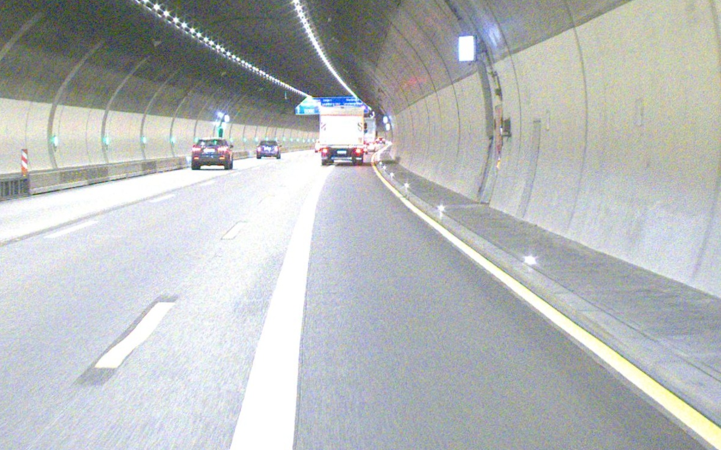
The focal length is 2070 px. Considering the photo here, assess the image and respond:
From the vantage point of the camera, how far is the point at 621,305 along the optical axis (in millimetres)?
18352

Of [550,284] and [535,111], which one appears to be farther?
[535,111]

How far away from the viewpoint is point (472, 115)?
202 ft

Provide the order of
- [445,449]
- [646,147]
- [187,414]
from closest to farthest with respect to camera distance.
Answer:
1. [445,449]
2. [187,414]
3. [646,147]

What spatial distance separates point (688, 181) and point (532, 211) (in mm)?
15376

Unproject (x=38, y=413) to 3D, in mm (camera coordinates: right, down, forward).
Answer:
(-1791, 1043, 11549)

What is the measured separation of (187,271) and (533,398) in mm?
11331

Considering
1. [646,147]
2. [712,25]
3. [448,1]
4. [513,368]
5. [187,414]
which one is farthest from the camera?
[448,1]

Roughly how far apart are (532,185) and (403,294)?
18.6 m

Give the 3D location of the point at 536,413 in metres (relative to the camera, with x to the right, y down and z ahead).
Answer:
(0.99, 1.05, 11.71)

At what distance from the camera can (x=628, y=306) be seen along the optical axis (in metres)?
18.3

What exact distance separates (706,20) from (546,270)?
3.88m

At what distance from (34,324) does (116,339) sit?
1.26 meters

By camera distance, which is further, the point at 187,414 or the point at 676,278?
the point at 676,278

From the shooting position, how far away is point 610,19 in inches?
1070

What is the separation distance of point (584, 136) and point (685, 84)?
936cm

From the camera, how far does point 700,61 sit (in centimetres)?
2123

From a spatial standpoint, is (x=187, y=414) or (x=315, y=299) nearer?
(x=187, y=414)

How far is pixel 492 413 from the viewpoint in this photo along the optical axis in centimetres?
1167

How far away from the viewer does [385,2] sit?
69989 mm

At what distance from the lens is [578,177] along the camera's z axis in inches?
1245

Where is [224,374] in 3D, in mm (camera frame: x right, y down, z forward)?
(-879, 956, 13382)

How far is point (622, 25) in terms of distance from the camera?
1032 inches
